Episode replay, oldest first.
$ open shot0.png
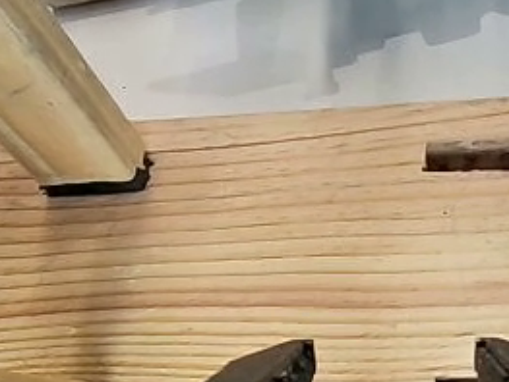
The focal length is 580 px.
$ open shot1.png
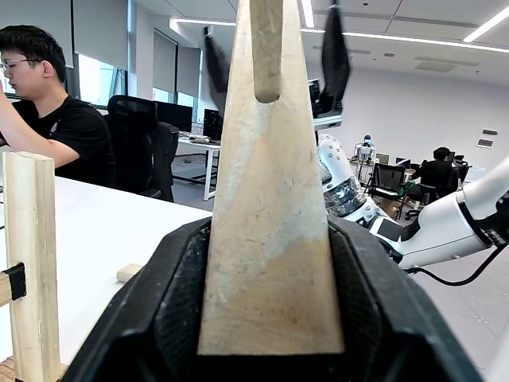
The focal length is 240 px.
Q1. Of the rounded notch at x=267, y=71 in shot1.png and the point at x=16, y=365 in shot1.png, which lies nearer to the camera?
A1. The rounded notch at x=267, y=71 in shot1.png

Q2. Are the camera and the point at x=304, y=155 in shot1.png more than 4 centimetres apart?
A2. Yes

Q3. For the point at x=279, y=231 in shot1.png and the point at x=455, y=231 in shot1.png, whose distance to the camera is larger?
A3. The point at x=455, y=231 in shot1.png

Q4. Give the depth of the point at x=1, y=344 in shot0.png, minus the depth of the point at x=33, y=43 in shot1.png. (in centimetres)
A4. -62 centimetres

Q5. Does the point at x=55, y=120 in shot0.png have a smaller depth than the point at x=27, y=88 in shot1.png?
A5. Yes

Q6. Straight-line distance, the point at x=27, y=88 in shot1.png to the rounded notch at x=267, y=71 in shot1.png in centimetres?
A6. 120 centimetres

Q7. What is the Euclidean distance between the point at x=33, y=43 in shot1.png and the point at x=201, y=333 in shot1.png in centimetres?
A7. 122 centimetres

